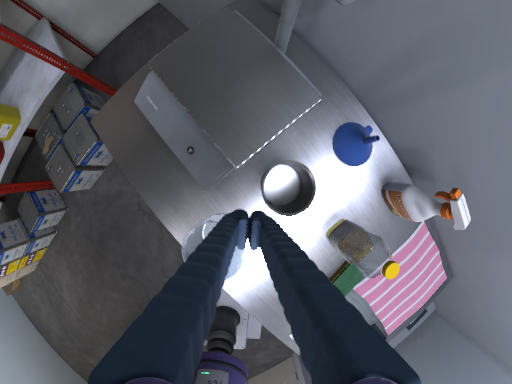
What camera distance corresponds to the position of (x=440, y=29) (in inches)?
7.60

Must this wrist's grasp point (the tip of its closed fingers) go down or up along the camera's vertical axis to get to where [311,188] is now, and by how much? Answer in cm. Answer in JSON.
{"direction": "up", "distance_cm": 5.5}

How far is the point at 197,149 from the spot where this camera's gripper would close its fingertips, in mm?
243

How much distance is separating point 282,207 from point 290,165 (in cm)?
9.5

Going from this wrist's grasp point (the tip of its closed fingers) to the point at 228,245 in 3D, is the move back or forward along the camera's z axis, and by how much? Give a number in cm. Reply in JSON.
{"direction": "back", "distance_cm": 12.0}

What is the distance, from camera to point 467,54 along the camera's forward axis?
182mm

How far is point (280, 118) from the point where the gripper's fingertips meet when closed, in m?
0.239

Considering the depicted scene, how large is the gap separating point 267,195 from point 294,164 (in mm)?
128

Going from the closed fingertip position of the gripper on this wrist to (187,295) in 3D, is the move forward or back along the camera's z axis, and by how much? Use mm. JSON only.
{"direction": "back", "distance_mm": 208}

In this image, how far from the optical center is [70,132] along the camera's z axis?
1047 mm

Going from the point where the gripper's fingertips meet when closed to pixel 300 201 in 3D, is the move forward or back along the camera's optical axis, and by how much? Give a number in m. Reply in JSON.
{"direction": "forward", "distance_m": 0.189}

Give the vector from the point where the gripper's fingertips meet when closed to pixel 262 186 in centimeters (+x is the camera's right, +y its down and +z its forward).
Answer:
(2.2, -5.9, 12.6)

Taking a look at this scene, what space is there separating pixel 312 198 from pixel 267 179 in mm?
144

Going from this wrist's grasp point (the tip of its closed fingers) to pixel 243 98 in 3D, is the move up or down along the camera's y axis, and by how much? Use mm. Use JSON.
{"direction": "up", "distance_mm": 232}

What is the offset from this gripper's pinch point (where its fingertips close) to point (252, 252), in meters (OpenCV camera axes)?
(0.001, 0.103, 0.260)

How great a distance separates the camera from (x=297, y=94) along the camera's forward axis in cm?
42.6

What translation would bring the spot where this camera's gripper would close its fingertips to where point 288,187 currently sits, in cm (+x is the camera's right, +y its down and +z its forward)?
(8.8, -5.9, 24.6)

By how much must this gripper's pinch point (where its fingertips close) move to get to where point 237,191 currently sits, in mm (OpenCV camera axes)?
(-34, -50, 245)

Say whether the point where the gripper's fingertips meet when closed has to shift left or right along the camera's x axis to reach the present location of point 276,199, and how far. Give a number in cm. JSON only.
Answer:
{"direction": "right", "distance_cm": 5.9}

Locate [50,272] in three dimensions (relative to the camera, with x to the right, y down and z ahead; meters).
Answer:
(-1.958, 0.767, 1.457)
